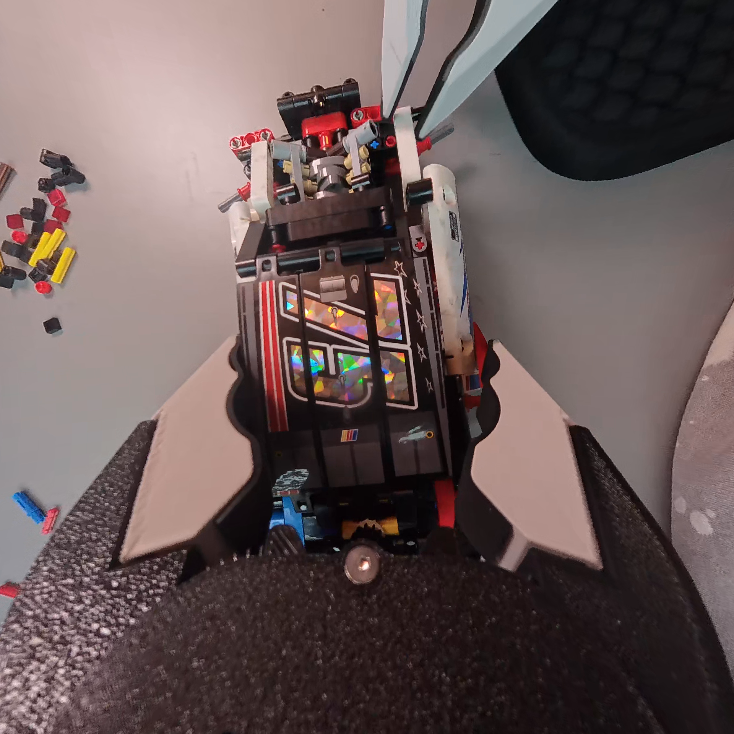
Q: Depth ordering question: the toy car located at (345, 357) in front of the black cushion located at (619, 87) relative to the camera? True or false?
A: True
Q: Please report the distance between the lens and pixel (363, 101). (in cm) A rough figure will do.
A: 18
Q: Tell me if pixel (633, 390) is beyond 10 cm from the camera. True or false?
A: True
Q: Distance between the black cushion located at (619, 87) and the toy car located at (345, 357) please
(in cm) A rough figure will do.
A: 19
Q: How much farther from the viewer is pixel (138, 366) than pixel (246, 210)? (in cm) A rough figure will do.
A: 5
Q: pixel (666, 219) further from lens than pixel (346, 369)
True or false?
A: True
Q: How far into the scene is pixel (439, 613), counting from the camera? (in cm) A rough figure will do.
A: 5
